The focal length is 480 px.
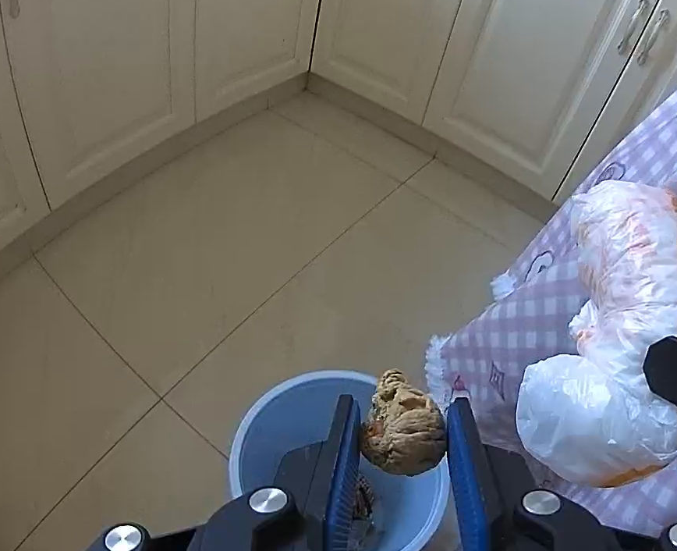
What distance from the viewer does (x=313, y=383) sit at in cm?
56.1

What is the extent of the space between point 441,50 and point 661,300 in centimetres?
112.5

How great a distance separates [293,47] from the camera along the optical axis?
4.109ft

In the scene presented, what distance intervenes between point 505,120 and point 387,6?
427 mm

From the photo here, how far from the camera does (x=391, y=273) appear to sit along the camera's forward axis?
103.3 cm

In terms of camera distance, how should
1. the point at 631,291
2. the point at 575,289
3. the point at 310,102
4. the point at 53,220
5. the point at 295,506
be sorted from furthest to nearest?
the point at 310,102
the point at 53,220
the point at 575,289
the point at 631,291
the point at 295,506

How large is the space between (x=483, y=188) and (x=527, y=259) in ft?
2.563

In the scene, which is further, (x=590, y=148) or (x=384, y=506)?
(x=590, y=148)

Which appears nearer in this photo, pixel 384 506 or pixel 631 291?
pixel 631 291

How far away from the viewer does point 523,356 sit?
1.148ft

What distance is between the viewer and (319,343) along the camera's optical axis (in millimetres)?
899

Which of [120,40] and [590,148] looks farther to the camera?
[590,148]

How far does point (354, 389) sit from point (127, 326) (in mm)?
517

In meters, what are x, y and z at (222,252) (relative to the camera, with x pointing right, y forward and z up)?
(-0.247, 1.005, 0.049)

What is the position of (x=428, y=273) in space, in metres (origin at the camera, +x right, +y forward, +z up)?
(0.197, 1.047, 0.005)

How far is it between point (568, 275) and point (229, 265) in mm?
781

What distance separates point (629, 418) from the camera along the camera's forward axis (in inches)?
4.49

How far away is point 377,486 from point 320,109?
109.1cm

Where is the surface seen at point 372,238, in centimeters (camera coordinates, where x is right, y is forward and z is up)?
(7.6, 109.1, 8.4)

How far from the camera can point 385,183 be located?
1217 millimetres

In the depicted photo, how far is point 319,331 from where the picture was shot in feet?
3.015

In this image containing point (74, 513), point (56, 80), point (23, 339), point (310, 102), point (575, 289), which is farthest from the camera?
point (310, 102)

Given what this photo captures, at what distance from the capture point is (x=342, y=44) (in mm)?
1260
